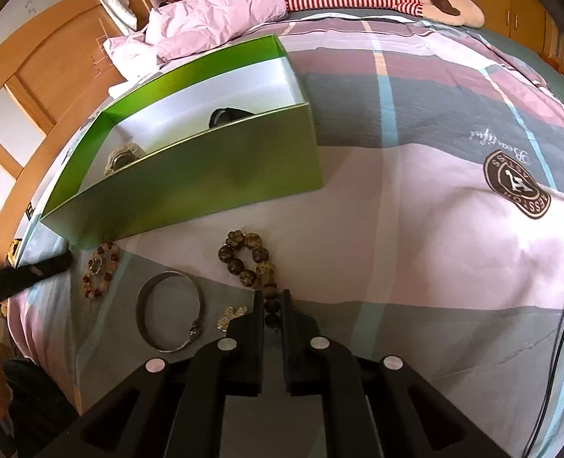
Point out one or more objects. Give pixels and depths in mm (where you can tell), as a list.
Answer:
- brown bead bracelet (248, 258)
- silver bangle (170, 316)
- bedspread (431, 237): 133 mm
- green box (200, 187): 155 mm

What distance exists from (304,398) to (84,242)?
0.834 ft

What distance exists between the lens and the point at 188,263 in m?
0.166

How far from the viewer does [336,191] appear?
168 mm

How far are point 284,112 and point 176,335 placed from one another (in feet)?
0.508

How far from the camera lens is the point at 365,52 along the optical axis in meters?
0.295

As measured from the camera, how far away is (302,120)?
120 mm

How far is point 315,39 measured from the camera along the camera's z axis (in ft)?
1.210

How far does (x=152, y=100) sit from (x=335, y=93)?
0.794ft

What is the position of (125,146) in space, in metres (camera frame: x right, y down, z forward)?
(-0.179, -0.098, 0.220)

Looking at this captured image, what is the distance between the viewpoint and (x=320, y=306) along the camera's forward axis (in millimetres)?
131

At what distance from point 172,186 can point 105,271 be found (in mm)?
120

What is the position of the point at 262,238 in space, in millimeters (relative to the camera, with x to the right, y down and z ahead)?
(-13, 7, 162)

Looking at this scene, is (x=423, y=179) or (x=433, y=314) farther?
(x=423, y=179)

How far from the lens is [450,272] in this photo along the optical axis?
0.120 m

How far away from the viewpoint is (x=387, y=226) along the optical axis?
146 mm

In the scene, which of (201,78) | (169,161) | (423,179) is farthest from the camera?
(201,78)

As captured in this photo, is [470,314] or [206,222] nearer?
[470,314]
